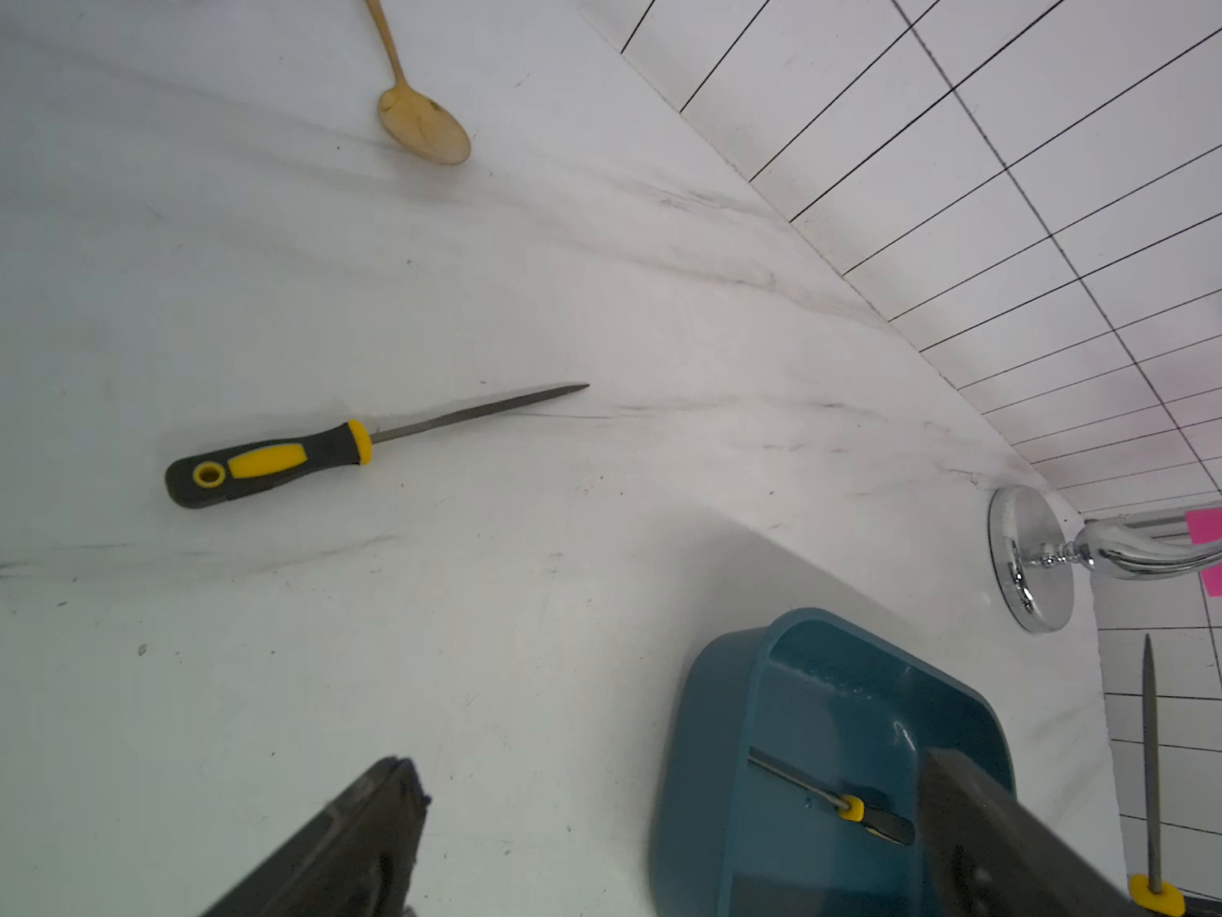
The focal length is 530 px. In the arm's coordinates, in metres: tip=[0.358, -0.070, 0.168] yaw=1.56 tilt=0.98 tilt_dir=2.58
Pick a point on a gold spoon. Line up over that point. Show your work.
Gold spoon: at (423, 127)
Spot straight below the gripper: (413, 711)
Offset right in the picture ≈ -0.031 m
Offset up in the picture ≈ 0.247 m
Picture right, in the arm's axes = (cos(yaw), sin(yaw)) = (cos(1.56), sin(1.56)) = (0.011, 1.000)
Picture up, in the arm's axes = (-sin(yaw), cos(yaw)) = (-1.000, 0.011)
Move = offset right × picture right + offset up × picture up = -0.031 × (0.011, 1.000) + 0.247 × (-1.000, 0.011) = (-0.247, -0.028) m
New position = tip + move = (0.358, -0.070) + (-0.247, -0.028) = (0.111, -0.098) m
Length of the move = √((-0.247)² + (-0.028)²) = 0.249 m
Lined up before moving (within 0.02 m)? 0.249 ≥ 0.02, so no
